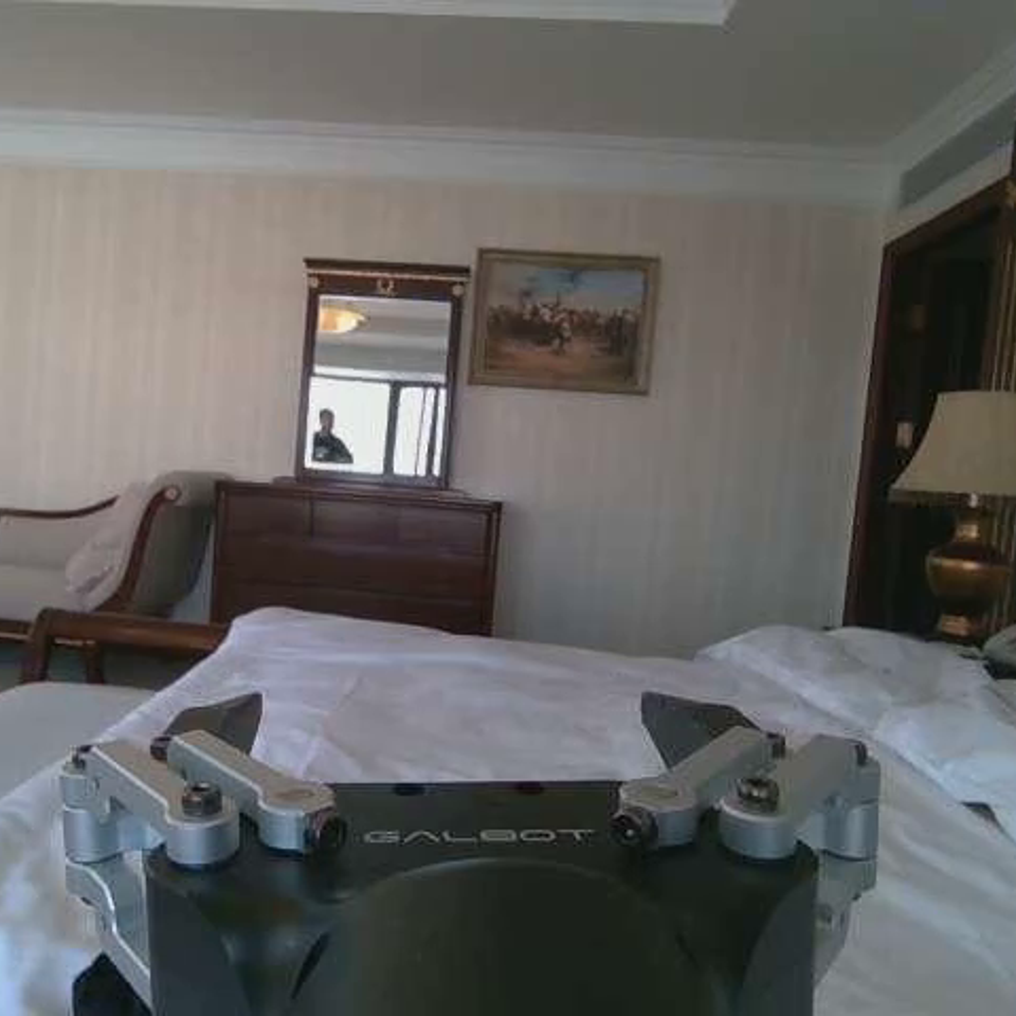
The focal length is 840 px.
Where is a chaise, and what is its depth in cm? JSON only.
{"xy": [123, 555], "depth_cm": 320.5}
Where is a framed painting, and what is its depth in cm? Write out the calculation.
Position in the image: (561, 318)
Edge pixels: (475, 315), (653, 326)
Apparent span = √((653 − 475)² + (326 − 315)²) = 178 px
Physical span ≈ 78.9 cm
Distance from the camera = focal length × physical span / apparent span = 840 × 78.9 / 178 = 372.3 cm
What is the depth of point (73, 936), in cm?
60.1
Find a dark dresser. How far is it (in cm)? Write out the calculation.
Position in the image: (358, 551)
Edge pixels: (213, 549), (497, 563)
Apparent span = √((497 − 213)² + (563 − 549)²) = 284 px
Physical span ≈ 115.5 cm
Distance from the camera = focal length × physical span / apparent span = 840 × 115.5 / 284 = 341.6 cm
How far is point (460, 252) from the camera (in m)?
3.759
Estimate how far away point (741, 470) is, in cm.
370.0
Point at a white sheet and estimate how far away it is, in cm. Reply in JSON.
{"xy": [966, 930], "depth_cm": 73.9}
